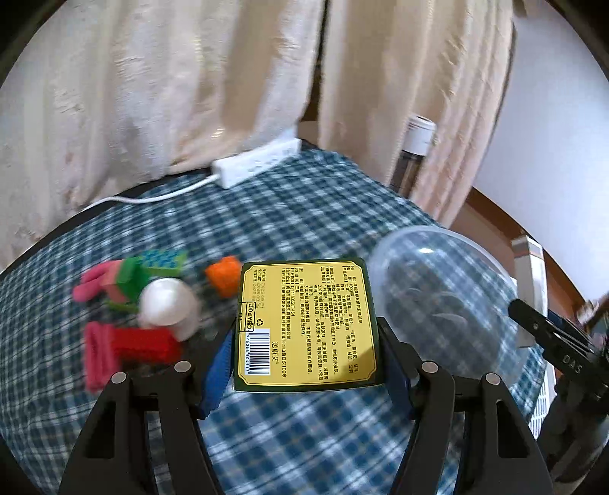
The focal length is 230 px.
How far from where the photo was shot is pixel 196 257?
10.05 inches

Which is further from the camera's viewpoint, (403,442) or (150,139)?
(150,139)

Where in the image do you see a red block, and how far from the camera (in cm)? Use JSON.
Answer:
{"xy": [144, 344], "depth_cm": 14.7}

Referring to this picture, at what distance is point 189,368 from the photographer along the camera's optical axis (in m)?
0.072

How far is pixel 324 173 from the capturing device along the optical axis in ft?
1.375

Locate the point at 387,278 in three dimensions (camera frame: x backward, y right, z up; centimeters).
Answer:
(-25.8, 9.5, -2.3)

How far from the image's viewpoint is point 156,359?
6.00 inches

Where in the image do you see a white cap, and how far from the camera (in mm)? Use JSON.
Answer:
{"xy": [167, 308], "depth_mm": 181}

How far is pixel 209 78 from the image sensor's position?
0.965ft

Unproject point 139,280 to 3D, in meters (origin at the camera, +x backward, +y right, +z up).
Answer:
(-0.183, -0.159, -0.021)

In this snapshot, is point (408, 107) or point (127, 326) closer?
point (127, 326)

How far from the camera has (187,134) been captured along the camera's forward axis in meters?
0.349

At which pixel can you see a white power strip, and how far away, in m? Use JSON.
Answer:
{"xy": [255, 167], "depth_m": 0.381}

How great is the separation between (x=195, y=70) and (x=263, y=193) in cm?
24.7

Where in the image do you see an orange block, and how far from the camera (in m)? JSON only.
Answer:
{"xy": [225, 275], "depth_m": 0.219}

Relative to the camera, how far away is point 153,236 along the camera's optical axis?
27.3 centimetres

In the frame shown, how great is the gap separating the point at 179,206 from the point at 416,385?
1.205 ft

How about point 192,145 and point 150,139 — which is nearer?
point 150,139

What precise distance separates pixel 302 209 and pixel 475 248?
25.7 centimetres

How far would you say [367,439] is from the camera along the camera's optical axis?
0.462 feet

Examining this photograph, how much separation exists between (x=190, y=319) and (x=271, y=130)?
1.008ft
